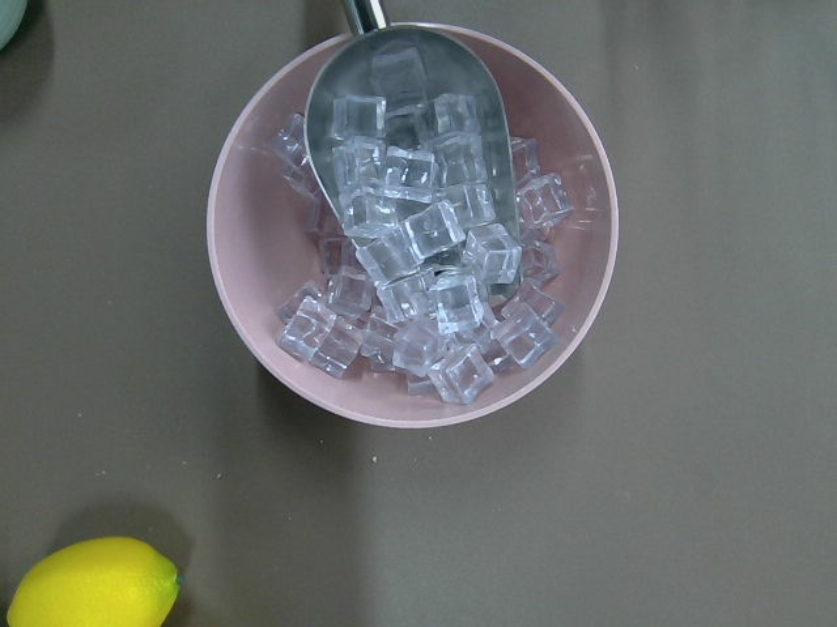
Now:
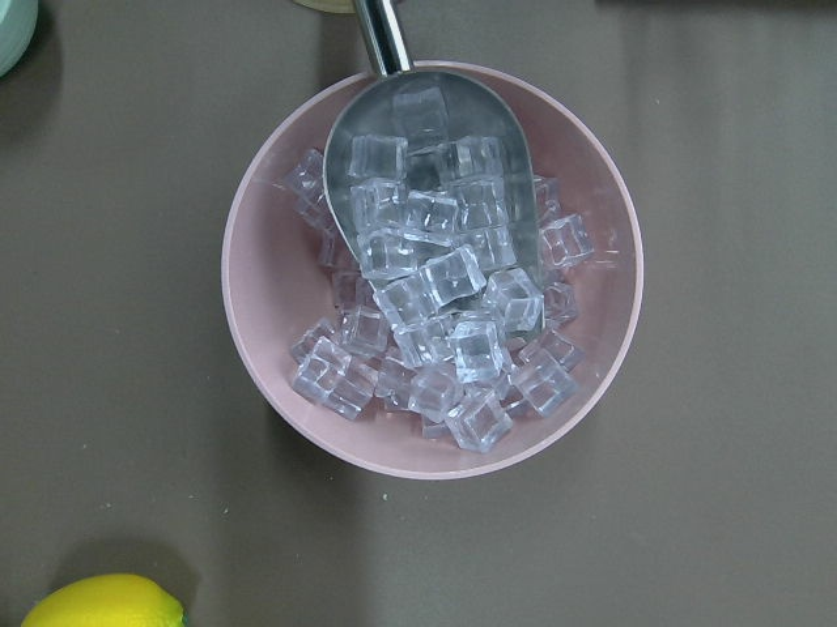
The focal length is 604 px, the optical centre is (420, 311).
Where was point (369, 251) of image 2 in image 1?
[351, 210]
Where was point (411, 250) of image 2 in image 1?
[392, 208]
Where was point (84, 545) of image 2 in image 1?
[80, 511]
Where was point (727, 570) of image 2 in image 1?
[713, 525]
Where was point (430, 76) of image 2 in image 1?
[408, 36]
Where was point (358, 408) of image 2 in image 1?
[345, 366]
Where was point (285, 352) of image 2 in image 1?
[272, 313]
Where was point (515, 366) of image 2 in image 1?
[498, 321]
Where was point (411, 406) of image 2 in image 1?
[395, 363]
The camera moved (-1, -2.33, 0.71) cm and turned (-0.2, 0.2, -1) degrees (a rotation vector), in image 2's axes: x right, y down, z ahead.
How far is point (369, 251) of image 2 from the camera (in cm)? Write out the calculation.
Match in image 1: (351, 210)
Lens distortion: small
Without the rotation = (351, 210) rotated by (0.2, -0.2, 1) degrees = (351, 207)
Disparity in y = 207 - 251 = -44 px
Pixels from centre = 207 - 311 = -104 px
Depth = (focal length · move down - pixels from centre · move ahead) / disparity = (604 · (-2.33) - (-104) · 0.71) / (-44) = (-1407.32 - (-73.84)) / (-44) = -1333.48 / (-44) = 30.3 cm
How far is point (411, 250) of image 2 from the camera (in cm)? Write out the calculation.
Match in image 1: (392, 208)
Lens distortion: small
Without the rotation = (392, 208) rotated by (0.2, -0.2, 1) degrees = (392, 205)
Disparity in y = 205 - 250 = -45 px
Pixels from centre = 205 - 311 = -106 px
Depth = (focal length · move down - pixels from centre · move ahead) / disparity = (604 · (-2.33) - (-106) · 0.71) / (-45) = (-1407.32 - (-75.26)) / (-45) = -1332.06 / (-45) = 29.6 cm
